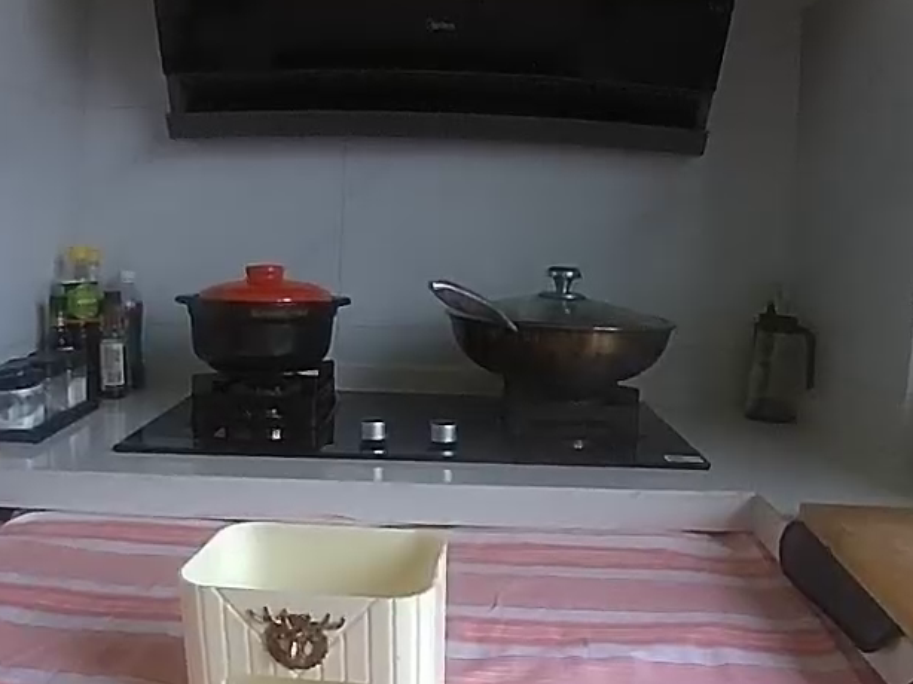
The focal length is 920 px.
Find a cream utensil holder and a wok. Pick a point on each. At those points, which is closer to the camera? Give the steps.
Cream utensil holder: pixel (315, 649), depth ≈ 52.0 cm
Wok: pixel (558, 336), depth ≈ 113.5 cm
Comparison: 52.0 < 113.5
Closer to the camera: cream utensil holder
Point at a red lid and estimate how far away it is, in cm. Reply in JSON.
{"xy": [265, 289], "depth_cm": 119.0}
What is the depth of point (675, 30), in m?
1.237
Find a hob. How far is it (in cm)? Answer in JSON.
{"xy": [409, 426], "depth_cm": 123.8}
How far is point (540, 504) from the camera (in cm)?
100.2
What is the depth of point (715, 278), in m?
1.516
